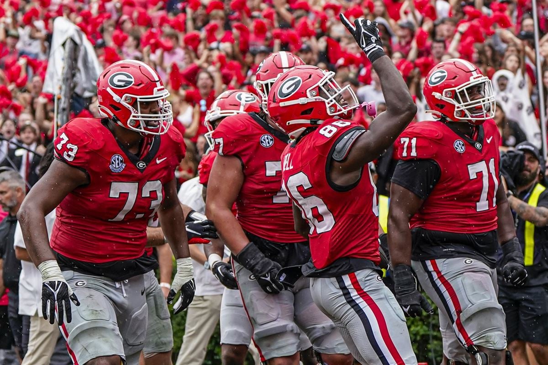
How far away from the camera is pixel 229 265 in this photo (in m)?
11.7

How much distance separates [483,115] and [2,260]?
5938mm

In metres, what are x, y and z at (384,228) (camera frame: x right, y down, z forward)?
(0.93, 0.39, 14.41)

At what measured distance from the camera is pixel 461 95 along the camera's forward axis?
10.8 meters

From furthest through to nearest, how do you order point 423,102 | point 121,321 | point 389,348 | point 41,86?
1. point 41,86
2. point 423,102
3. point 121,321
4. point 389,348

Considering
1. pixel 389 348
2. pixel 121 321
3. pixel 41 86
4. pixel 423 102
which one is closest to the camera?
pixel 389 348

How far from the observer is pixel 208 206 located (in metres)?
10.6

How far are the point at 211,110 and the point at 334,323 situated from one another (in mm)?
3664

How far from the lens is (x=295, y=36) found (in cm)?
2409

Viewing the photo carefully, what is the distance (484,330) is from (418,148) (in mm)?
1209

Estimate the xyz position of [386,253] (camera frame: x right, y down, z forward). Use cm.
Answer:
(86, 54, 1307)

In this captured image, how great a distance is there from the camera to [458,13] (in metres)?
24.4

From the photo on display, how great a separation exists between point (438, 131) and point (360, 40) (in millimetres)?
1862

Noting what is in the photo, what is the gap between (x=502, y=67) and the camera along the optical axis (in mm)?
20812

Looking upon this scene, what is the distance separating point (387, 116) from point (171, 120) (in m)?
1.71

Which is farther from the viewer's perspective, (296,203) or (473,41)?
(473,41)

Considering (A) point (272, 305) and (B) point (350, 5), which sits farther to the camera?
(B) point (350, 5)

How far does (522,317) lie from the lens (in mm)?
13977

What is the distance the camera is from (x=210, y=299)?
14766mm

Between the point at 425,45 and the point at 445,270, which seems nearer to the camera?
the point at 445,270

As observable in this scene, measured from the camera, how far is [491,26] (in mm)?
22297

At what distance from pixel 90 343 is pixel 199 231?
2.23 meters

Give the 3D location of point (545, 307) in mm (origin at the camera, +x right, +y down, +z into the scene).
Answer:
(2195, 1012, 13820)
